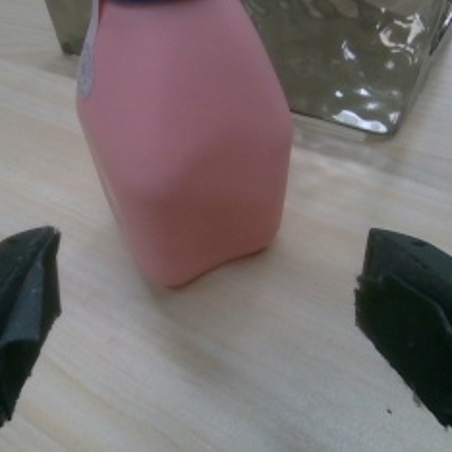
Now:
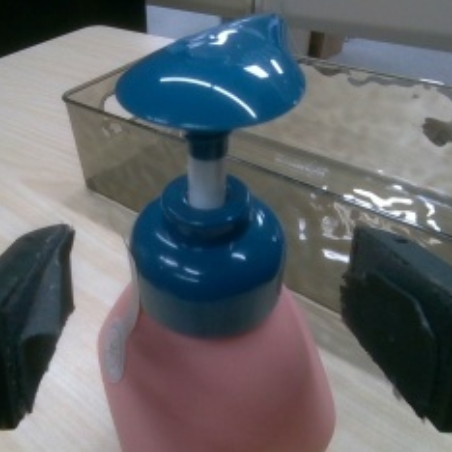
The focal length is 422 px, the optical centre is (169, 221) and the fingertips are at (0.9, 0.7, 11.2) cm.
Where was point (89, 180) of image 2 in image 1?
[66, 45]
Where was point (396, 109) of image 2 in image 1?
out of view
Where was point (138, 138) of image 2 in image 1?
out of view
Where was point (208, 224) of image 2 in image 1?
out of view
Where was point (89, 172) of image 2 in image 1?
[67, 39]
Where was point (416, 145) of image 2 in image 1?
out of view
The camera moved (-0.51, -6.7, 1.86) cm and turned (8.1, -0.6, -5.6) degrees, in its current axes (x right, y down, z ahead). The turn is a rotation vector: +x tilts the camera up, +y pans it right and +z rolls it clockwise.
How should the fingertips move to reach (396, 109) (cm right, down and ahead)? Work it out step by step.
Match in image 1: out of view, so can't triangulate
Estimated depth ≈ 29.6 cm
Right of the camera ≈ 16.1 cm
Down from the camera ≈ -8.0 cm
From the fingertips = (right, down, depth) - fingertips = (16.1, -8.0, 29.6) - (0.9, 0.7, 11.2) = (15.2, -8.7, 18.4) cm
If I closed now, would that point be between the fingertips? no
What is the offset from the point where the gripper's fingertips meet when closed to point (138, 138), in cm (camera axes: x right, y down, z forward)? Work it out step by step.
Match in image 1: out of view, so can't triangulate
Estimated depth ≈ 25.4 cm
Right of the camera = (x - centre x) × depth / focal length = (138 - 169) × 25.4 / 422 = -1.9 cm
Down from the camera = (y - centre y) × depth / focal length = (138 - 221) × 25.4 / 422 = -5.0 cm
From the fingertips = (right, down, depth) - fingertips = (-1.9, -5.0, 25.4) - (0.9, 0.7, 11.2) = (-2.8, -5.7, 14.2) cm
If I closed now, would that point be between the fingertips? no
